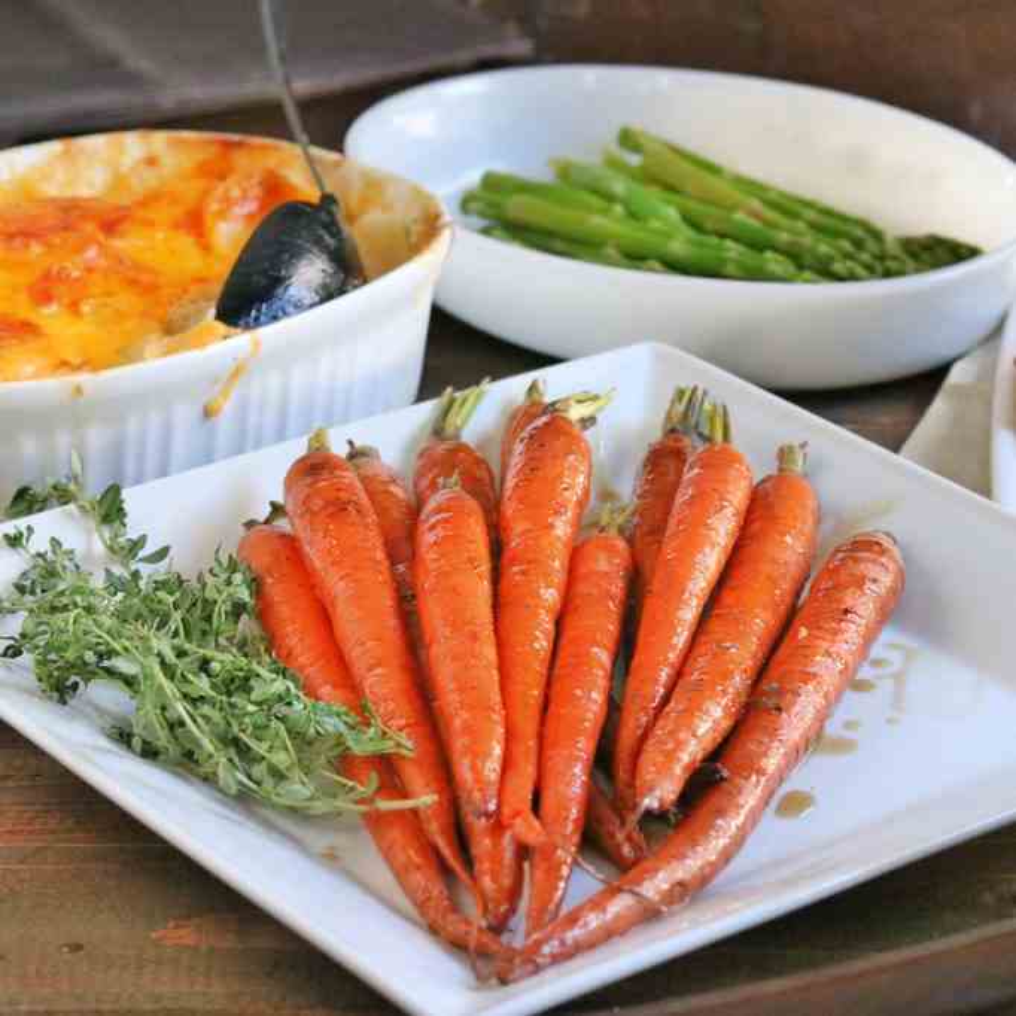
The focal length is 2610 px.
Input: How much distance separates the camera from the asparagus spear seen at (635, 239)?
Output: The depth is 101.9 cm.
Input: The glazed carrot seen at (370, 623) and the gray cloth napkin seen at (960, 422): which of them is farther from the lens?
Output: Probably the gray cloth napkin.
